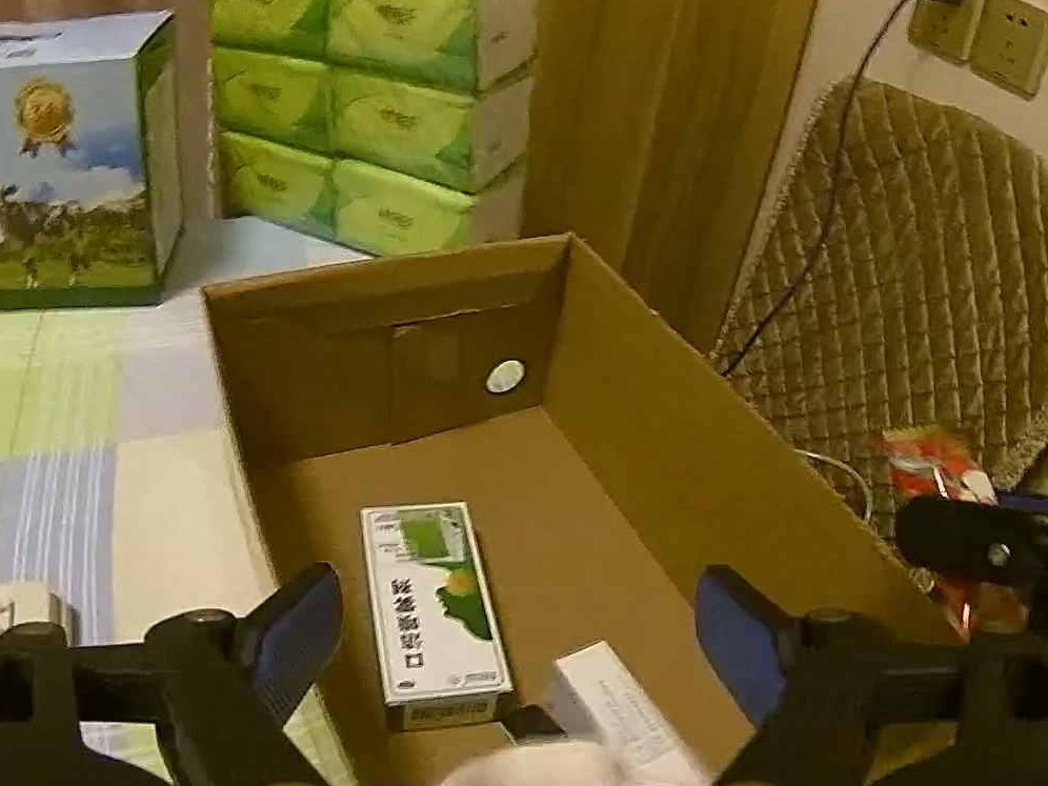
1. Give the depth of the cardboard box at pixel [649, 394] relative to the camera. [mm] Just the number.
416
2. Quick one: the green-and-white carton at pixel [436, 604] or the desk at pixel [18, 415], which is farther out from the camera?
desk
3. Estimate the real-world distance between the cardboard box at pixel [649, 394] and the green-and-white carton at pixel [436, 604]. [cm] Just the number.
15.7
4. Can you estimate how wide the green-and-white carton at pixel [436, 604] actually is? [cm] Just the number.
5.7
